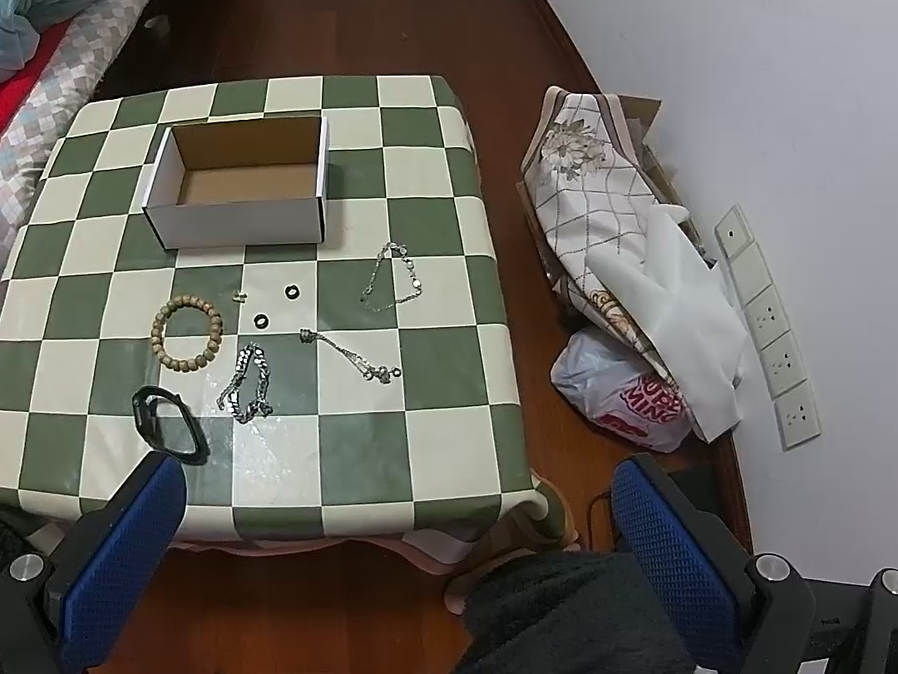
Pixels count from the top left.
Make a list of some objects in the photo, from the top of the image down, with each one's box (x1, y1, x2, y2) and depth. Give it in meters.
- white cardboard box: [144, 115, 328, 250], 0.559 m
- white power socket: [744, 285, 789, 350], 0.722 m
- white plastic bag: [550, 326, 693, 452], 0.810 m
- white power socket: [759, 331, 807, 398], 0.681 m
- silver chain bracelet: [217, 344, 274, 424], 0.434 m
- white power socket: [774, 381, 821, 450], 0.636 m

